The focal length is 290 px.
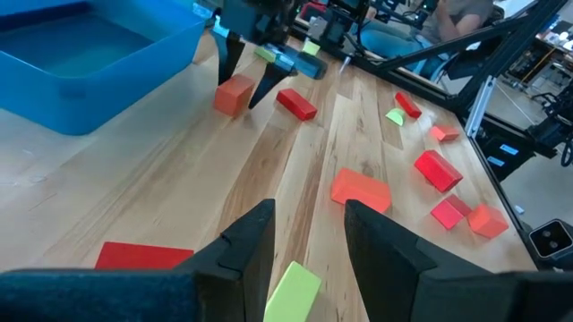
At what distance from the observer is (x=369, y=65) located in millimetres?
714

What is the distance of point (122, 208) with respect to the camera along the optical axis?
0.239 metres

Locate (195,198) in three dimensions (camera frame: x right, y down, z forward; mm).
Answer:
(-87, 32, 271)

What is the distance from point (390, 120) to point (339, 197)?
290 mm

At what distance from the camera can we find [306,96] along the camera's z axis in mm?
502

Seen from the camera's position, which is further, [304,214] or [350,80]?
[350,80]

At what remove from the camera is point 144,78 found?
32.1 centimetres

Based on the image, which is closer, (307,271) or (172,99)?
(307,271)

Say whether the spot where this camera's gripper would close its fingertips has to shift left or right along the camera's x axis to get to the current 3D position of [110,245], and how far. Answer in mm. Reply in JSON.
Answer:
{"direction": "left", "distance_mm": 131}

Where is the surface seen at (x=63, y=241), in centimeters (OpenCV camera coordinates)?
(-16.2, 5.6, 20.6)

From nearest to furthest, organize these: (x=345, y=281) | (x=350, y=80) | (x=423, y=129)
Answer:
1. (x=345, y=281)
2. (x=423, y=129)
3. (x=350, y=80)

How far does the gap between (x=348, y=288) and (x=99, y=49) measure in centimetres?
41.7

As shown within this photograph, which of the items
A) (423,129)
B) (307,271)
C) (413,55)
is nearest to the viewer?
(307,271)

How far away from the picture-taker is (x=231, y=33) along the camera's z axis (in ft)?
1.176

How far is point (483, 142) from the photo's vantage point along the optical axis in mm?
758

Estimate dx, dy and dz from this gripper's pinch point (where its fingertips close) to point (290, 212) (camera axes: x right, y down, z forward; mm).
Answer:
(-8, 31, 191)

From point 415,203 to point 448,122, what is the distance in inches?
15.04

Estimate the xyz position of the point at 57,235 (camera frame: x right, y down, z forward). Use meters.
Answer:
(-0.167, 0.052, 0.207)

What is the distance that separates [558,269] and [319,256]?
0.338m

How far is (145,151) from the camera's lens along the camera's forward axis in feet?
0.941

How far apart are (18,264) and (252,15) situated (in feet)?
1.015

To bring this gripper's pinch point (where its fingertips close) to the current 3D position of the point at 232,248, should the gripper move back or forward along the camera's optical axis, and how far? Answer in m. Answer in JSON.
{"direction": "back", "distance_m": 0.042}

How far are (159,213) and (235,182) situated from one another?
3.17 inches

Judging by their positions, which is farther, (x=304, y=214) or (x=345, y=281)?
(x=304, y=214)

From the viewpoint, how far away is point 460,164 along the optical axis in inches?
20.83

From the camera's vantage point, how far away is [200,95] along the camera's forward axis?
38.9cm

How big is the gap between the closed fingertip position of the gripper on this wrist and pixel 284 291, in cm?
13.5
